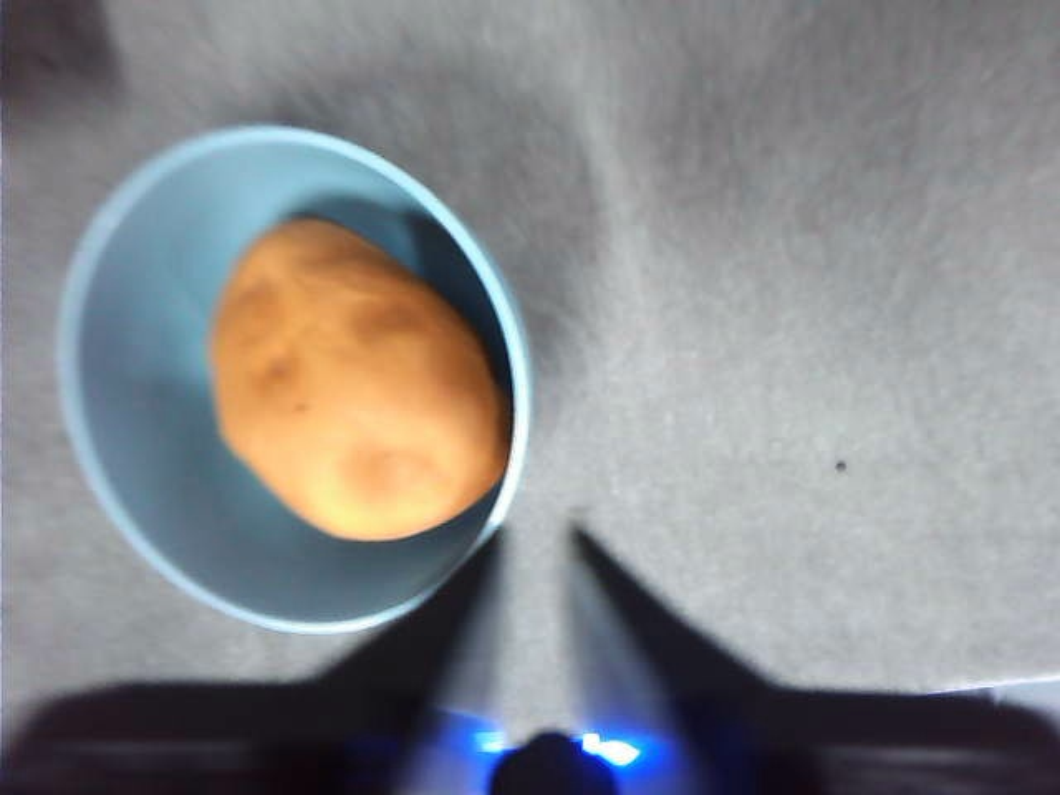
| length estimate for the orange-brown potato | 0.083 meters |
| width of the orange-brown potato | 0.059 meters |
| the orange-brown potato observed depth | 0.160 meters |
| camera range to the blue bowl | 0.192 meters |
